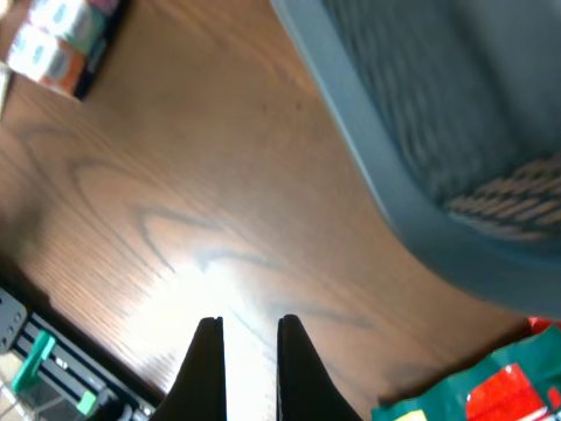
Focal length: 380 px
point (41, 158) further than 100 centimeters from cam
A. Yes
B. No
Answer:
B.
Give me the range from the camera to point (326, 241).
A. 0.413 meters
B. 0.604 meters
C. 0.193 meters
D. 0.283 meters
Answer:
A.
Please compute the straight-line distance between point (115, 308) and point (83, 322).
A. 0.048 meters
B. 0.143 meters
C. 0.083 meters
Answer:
A.
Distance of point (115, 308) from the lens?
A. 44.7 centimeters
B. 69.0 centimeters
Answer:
A.
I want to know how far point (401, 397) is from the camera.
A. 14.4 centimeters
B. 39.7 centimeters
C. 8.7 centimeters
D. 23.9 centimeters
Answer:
B.
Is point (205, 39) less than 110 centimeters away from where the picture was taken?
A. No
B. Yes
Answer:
B.
